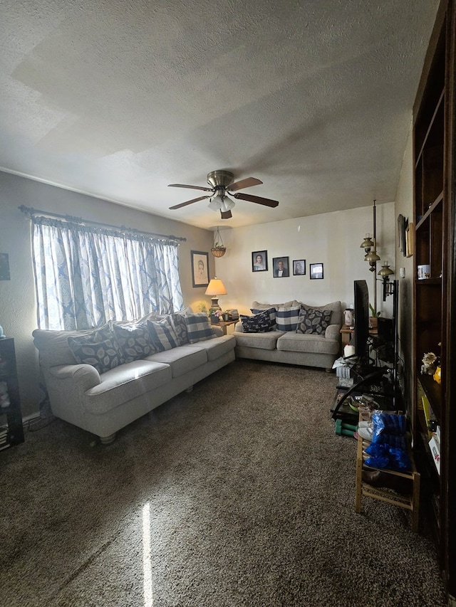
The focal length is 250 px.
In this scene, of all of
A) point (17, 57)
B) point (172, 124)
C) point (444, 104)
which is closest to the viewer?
point (444, 104)

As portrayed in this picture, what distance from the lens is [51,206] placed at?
9.12ft

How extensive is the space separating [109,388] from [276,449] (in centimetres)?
145

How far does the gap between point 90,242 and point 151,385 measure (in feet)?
6.29

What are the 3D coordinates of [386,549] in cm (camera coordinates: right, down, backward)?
(76, 119, -121)

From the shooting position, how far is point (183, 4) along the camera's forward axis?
104cm

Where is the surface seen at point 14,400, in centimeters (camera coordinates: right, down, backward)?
(-190, 87, -224)

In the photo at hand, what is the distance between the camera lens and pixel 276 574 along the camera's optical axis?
44.3 inches

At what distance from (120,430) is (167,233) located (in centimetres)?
302

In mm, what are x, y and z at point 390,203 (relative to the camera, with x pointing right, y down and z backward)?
(2480, -1530, -3824)

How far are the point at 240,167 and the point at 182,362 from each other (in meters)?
2.17

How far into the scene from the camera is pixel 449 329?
3.02 feet

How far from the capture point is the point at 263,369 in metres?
3.81

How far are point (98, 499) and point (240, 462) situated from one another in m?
0.95

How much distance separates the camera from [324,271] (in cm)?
443

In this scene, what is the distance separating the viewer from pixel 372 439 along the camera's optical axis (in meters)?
1.44

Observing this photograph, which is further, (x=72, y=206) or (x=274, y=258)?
(x=274, y=258)

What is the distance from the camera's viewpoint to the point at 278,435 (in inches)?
84.9

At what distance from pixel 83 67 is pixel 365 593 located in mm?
2782

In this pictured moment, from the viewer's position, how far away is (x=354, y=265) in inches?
165

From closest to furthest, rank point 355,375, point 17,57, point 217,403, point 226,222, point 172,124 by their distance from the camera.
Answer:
1. point 17,57
2. point 172,124
3. point 355,375
4. point 217,403
5. point 226,222

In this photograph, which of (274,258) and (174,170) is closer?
(174,170)
